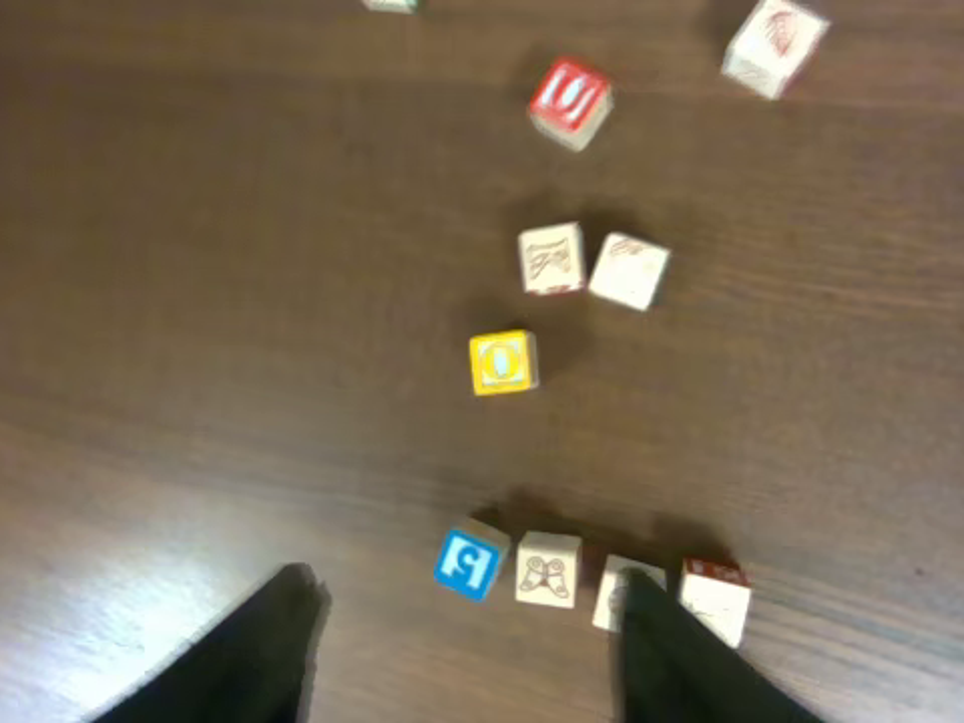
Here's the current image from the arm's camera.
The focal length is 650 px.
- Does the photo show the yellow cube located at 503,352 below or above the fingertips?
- Above.
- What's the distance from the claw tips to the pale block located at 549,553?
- 24.9 cm.
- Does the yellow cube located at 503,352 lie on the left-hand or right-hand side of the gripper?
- Right.
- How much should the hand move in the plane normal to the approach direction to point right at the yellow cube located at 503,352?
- 2.1 cm to the right, 6.8 cm down.
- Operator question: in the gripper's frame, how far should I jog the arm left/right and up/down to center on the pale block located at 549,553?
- 4.4 cm to the right, 15.6 cm down.
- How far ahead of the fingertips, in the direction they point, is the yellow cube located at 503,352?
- 24.1 cm.
